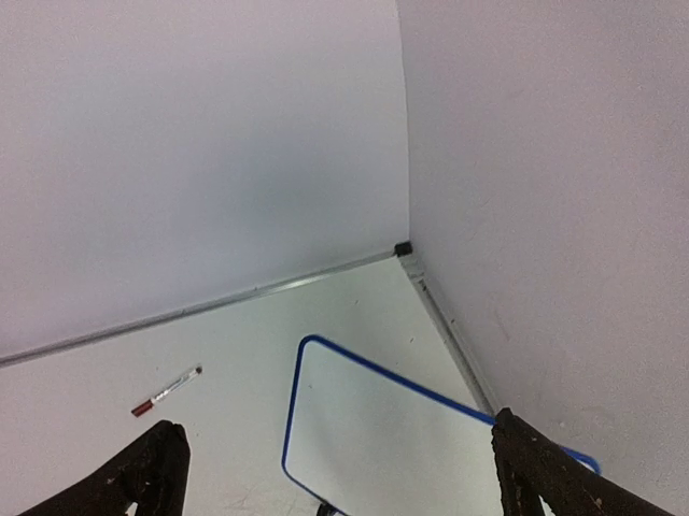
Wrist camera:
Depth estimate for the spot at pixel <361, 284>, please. 64.6 centimeters or so.
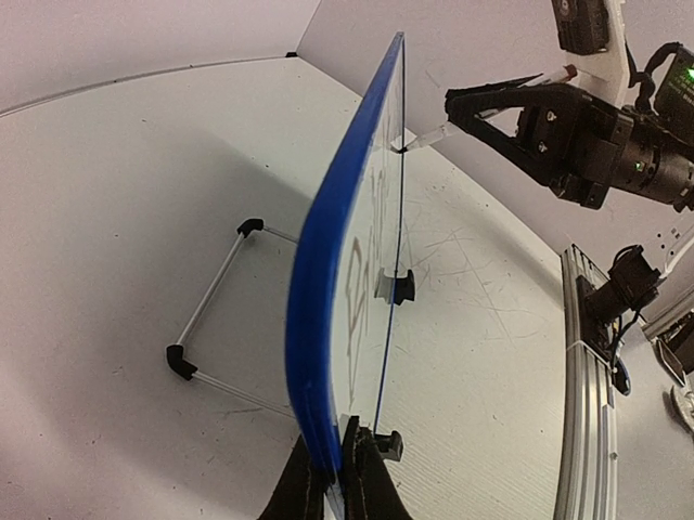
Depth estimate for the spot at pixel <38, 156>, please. 26.6 centimeters or so.
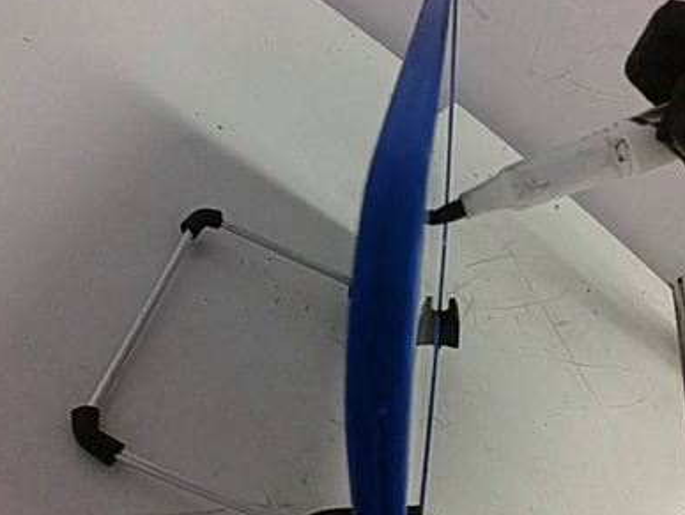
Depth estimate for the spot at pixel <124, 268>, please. 29.3 centimeters or so.
